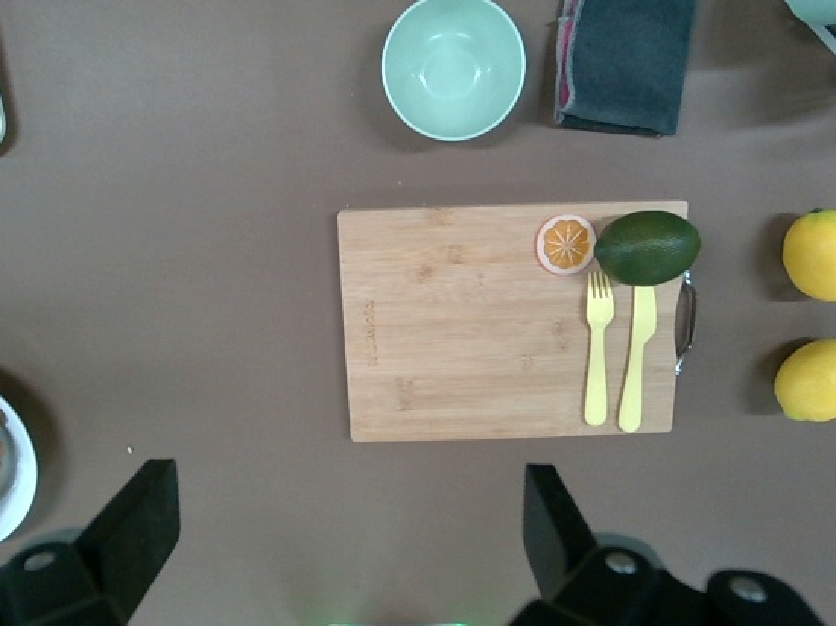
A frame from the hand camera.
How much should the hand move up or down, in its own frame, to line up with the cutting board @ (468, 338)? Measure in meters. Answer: It's 0.060 m down in the gripper's frame.
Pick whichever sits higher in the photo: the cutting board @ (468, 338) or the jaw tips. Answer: In the photo, the cutting board @ (468, 338) appears higher than the jaw tips.
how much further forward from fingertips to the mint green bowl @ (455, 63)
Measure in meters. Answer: Roughly 0.386 m ahead of the tips.
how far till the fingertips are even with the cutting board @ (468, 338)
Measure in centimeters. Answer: 40.7 cm forward.
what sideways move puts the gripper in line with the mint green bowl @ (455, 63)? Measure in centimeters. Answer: Should be 6.8 cm right.
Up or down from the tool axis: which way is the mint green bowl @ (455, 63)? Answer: Go up.
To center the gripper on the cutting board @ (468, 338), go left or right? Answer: Right!
